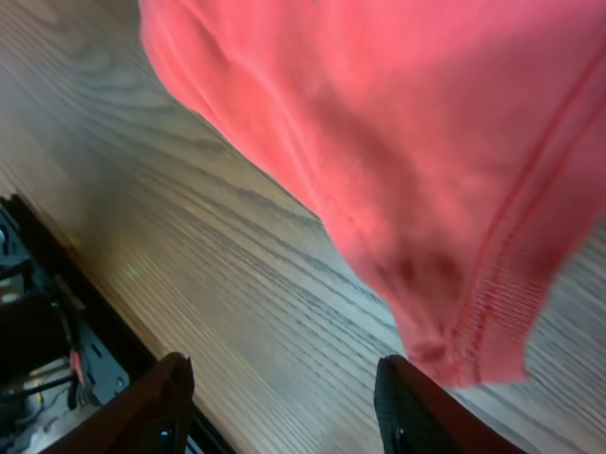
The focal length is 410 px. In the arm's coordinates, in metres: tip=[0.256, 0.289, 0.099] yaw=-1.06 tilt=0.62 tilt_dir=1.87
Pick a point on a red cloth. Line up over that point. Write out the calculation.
Red cloth: at (453, 120)
Spot straight below the gripper: (381, 284)
Error right in the picture: about 0.016 m
Error up in the picture: about 0.055 m
Picture right, in the arm's axes = (cos(yaw), sin(yaw)) = (cos(-1.06), sin(-1.06)) = (0.489, -0.872)
Picture up, in the arm's axes = (-sin(yaw), cos(yaw)) = (0.872, 0.489)
Move = error right * picture right + error up * picture up = 0.016 * (0.489, -0.872) + 0.055 * (0.872, 0.489) = (0.056, 0.013) m
New position = tip + move = (0.256, 0.289) + (0.056, 0.013) = (0.312, 0.302) m
Length of the move = sqrt(0.056^2 + 0.013^2) = 0.057 m
Lined up to begin with (within 0.02 m)? 0.057 >= 0.02, so no
